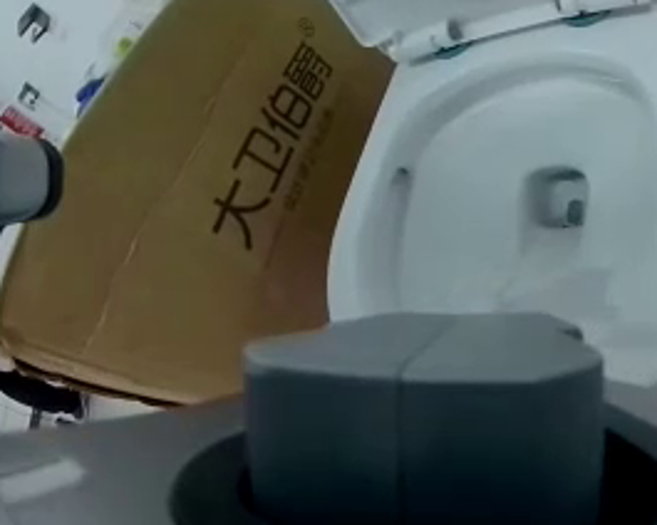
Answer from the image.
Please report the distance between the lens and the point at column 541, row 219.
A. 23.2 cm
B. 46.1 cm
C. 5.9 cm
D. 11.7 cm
B
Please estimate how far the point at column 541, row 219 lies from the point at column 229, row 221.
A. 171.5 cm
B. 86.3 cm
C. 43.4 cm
C
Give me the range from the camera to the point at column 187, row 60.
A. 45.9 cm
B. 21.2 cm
A
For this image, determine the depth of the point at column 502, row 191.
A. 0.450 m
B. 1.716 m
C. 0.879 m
A
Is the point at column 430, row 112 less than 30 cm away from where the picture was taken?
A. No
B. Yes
A
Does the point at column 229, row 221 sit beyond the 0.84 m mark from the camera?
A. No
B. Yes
A
